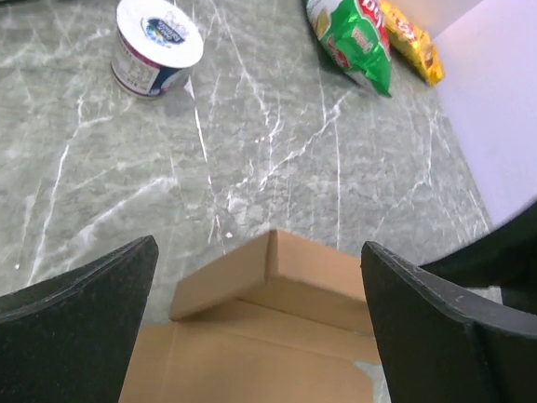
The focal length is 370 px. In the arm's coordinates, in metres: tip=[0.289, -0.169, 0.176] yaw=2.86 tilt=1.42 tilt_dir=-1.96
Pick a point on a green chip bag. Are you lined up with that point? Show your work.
Green chip bag: pixel (345, 17)
Where the gripper would land if it went straight down: (133, 313)
Error right in the picture ~ 0.168 m
Error up in the picture ~ 0.384 m
Picture right, in the arm's axes = (cos(yaw), sin(yaw)) = (cos(2.86), sin(2.86)) = (-0.961, 0.278)
Picture up, in the arm's axes = (-sin(yaw), cos(yaw)) = (-0.278, -0.961)
Move = error right * picture right + error up * picture up = 0.168 * (-0.961, 0.278) + 0.384 * (-0.278, -0.961) = (-0.268, -0.322) m
Goal = tip + move = (0.289, -0.169) + (-0.268, -0.322) = (0.021, -0.491) m
Distance to move = sqrt((-0.268)**2 + (-0.322)**2) = 0.419 m
Lined up (within 0.02 m)? 0.419 >= 0.02, so no
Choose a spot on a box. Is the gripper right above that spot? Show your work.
Box: pixel (267, 336)
Where the gripper would land if it went straight down: (133, 313)
Error right in the picture ~ 0.119 m
Error up in the picture ~ -0.003 m
Picture right, in the arm's axes = (cos(yaw), sin(yaw)) = (cos(2.86), sin(2.86)) = (-0.961, 0.278)
Picture up, in the arm's axes = (-sin(yaw), cos(yaw)) = (-0.278, -0.961)
Move = error right * picture right + error up * picture up = 0.119 * (-0.961, 0.278) + (-0.003) * (-0.278, -0.961) = (-0.114, 0.036) m
Goal = tip + move = (0.289, -0.169) + (-0.114, 0.036) = (0.175, -0.133) m
Distance to move = sqrt((-0.114)**2 + 0.036**2) = 0.120 m
Lined up (within 0.02 m)? 0.120 >= 0.02, so no
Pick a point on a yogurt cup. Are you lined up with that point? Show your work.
Yogurt cup: pixel (159, 45)
Where the gripper would land if it went straight down: (133, 313)
Error right in the picture ~ -0.039 m (measured parallel to the ground, though from here the point appears right of the landing spot)
Error up in the picture ~ 0.195 m
Picture right, in the arm's axes = (cos(yaw), sin(yaw)) = (cos(2.86), sin(2.86)) = (-0.961, 0.278)
Picture up, in the arm's axes = (-sin(yaw), cos(yaw)) = (-0.278, -0.961)
Move = error right * picture right + error up * picture up = -0.039 * (-0.961, 0.278) + 0.195 * (-0.278, -0.961) = (-0.017, -0.198) m
Goal = tip + move = (0.289, -0.169) + (-0.017, -0.198) = (0.272, -0.367) m
Distance to move = sqrt((-0.017)**2 + (-0.198)**2) = 0.199 m
Lined up (within 0.02 m)? 0.199 >= 0.02, so no
